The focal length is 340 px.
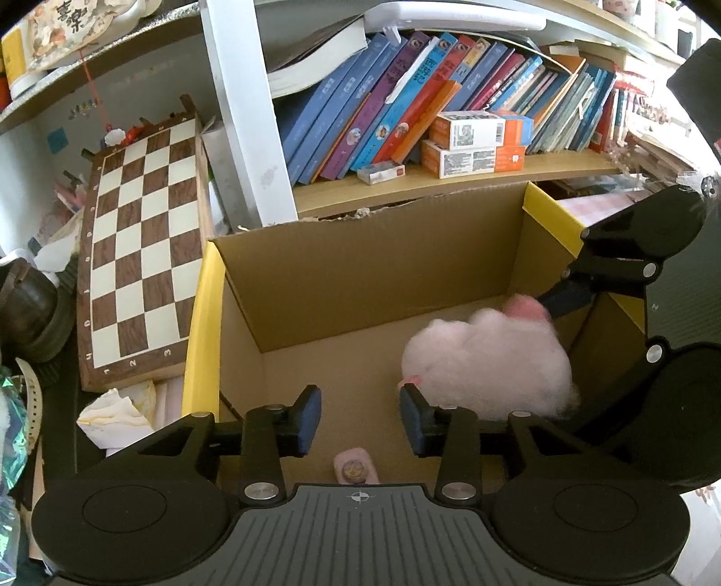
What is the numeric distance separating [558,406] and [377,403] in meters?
0.130

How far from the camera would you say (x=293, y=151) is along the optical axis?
0.378m

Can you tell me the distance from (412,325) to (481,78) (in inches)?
14.59

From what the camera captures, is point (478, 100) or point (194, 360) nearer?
point (194, 360)

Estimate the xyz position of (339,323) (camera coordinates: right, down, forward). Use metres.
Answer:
(-0.018, 0.011, 0.276)

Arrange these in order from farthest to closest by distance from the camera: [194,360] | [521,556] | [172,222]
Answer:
[172,222]
[194,360]
[521,556]

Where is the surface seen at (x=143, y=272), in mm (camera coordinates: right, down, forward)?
(-189, -33, 246)

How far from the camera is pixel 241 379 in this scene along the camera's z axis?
0.196 m

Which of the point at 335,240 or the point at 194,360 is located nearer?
the point at 194,360

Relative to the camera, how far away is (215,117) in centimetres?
33.3

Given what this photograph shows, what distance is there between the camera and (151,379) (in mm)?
238

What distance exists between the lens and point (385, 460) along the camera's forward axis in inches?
8.25

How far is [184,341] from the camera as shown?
0.233 m

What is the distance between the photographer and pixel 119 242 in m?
0.253

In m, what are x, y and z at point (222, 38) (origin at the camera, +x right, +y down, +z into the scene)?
(-0.118, -0.231, 0.196)

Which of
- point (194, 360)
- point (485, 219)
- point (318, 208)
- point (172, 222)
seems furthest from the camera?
point (318, 208)

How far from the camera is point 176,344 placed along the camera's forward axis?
232 millimetres

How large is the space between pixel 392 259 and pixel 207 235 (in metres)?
0.170

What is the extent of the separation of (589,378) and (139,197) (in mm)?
422

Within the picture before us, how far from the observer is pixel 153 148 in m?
0.286

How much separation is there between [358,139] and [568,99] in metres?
0.393

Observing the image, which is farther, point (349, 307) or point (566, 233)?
point (349, 307)

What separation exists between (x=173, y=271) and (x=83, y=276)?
11.2 cm
